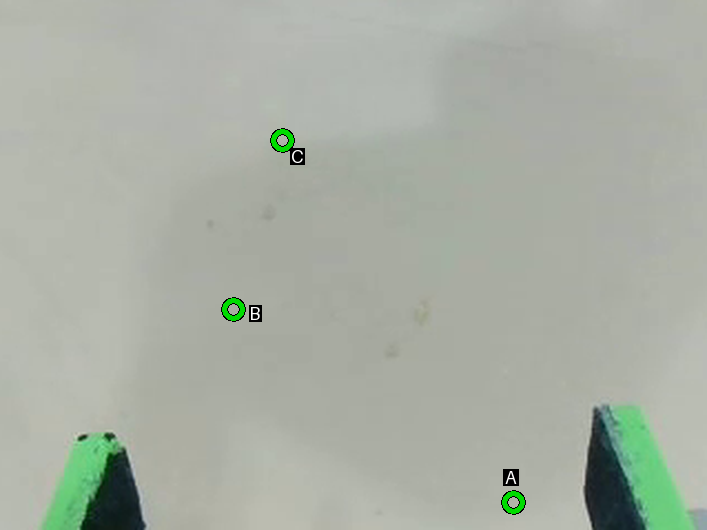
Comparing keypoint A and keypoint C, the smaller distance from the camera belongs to keypoint C.
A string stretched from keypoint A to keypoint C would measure twenty centimetres.
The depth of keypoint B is thirty-five centimetres.
